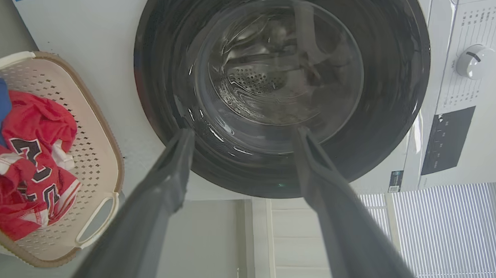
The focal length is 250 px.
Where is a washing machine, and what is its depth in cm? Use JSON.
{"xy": [238, 40], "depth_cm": 46.9}
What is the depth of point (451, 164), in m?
0.52
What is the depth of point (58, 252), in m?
0.38
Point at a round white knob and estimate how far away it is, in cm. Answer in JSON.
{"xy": [475, 58], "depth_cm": 39.7}
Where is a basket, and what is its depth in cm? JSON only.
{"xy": [36, 73], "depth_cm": 41.0}
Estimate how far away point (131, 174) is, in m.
0.64
